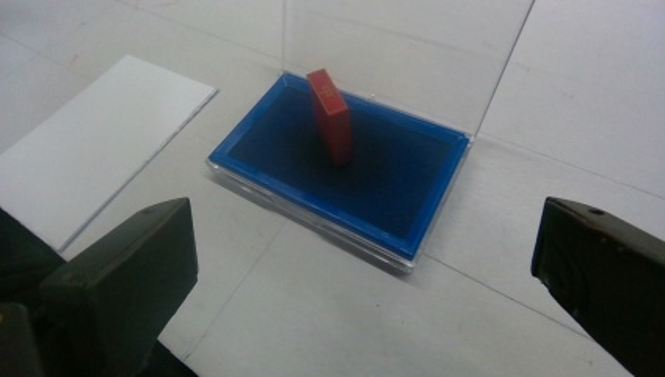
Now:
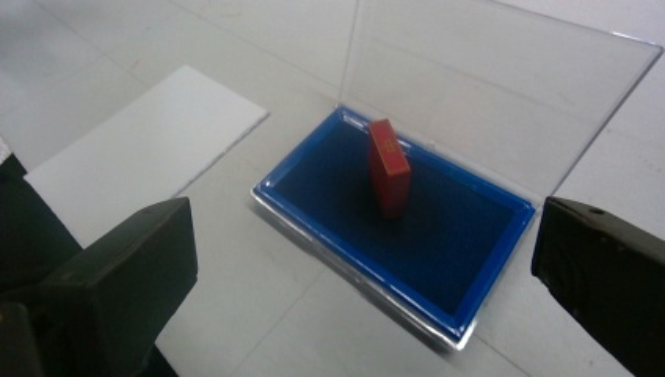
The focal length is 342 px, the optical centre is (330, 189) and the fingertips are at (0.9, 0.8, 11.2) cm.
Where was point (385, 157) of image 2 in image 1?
[324, 101]
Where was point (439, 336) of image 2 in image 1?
[395, 260]
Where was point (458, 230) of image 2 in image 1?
[403, 166]
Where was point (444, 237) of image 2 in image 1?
[391, 175]
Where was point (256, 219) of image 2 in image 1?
[216, 186]
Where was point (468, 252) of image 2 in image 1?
[413, 184]
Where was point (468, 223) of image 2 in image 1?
[411, 160]
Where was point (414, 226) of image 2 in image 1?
[364, 169]
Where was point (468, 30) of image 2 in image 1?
out of view
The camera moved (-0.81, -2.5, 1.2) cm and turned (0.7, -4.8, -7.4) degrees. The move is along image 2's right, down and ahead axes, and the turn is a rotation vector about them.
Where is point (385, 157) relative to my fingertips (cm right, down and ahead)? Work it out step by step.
Same point in image 1: (324, 101)
Lens distortion: small
With the camera's turn undone = (324, 101) rotated by (-0.7, 4.8, 7.4) degrees = (364, 107)
Disparity in y = 107 - 157 = -50 px
Pixels from centre = 107 - 189 = -82 px
Depth = (focal length · move down - pixels from centre · move ahead) / disparity = (342 · (-2.5) - (-82) · 1.2) / (-50) = (-855 - (-98.4)) / (-50) = -756.6 / (-50) = 15.1 cm
Right of the camera = (x - centre x) · depth / focal length = (385 - 330) · 15.1 / 342 = 2.4 cm
Down from the camera = (y - centre y) · depth / focal length = (157 - 189) · 15.1 / 342 = -1.4 cm
From the fingertips = (right, down, depth) - fingertips = (2.4, -1.4, 15.1) - (0.9, 0.8, 11.2) = (1.5, -2.2, 3.9) cm
Would closing now pinch that exact spot? no
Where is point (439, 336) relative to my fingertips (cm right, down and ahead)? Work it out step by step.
Same point in image 1: (395, 260)
Lens distortion: small
With the camera's turn undone = (395, 260) rotated by (-0.7, 4.8, 7.4) degrees = (415, 276)
Disparity in y = 276 - 336 = -60 px
Pixels from centre = 276 - 189 = 87 px
Depth = (focal length · move down - pixels from centre · move ahead) / disparity = (342 · (-2.5) - 87 · 1.2) / (-60) = (-855 - 104.4) / (-60) = -959.4 / (-60) = 16.0 cm
Right of the camera = (x - centre x) · depth / focal length = (439 - 330) · 16.0 / 342 = 5.1 cm
Down from the camera = (y - centre y) · depth / focal length = (336 - 189) · 16.0 / 342 = 6.9 cm
From the fingertips = (right, down, depth) - fingertips = (5.1, 6.9, 16.0) - (0.9, 0.8, 11.2) = (4.2, 6.1, 4.8) cm
Would closing now pinch that exact spot? no
